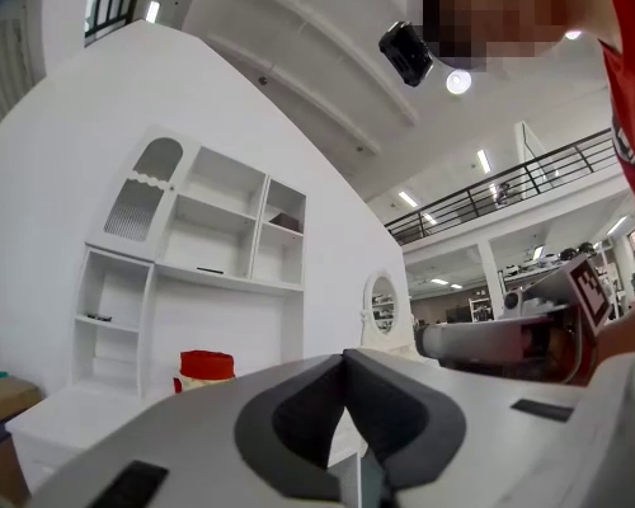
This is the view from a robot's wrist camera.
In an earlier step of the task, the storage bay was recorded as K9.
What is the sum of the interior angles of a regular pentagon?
540 degrees

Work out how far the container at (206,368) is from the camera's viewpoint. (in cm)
Roughly 46cm from the viewpoint.

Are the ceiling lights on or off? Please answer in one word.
On

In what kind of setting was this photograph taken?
It was taken in a large indoor space with white walls and a railed upper level.

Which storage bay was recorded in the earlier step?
The storage bay recorded in the earlier step was K9.

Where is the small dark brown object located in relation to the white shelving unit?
On an upper-right shelf

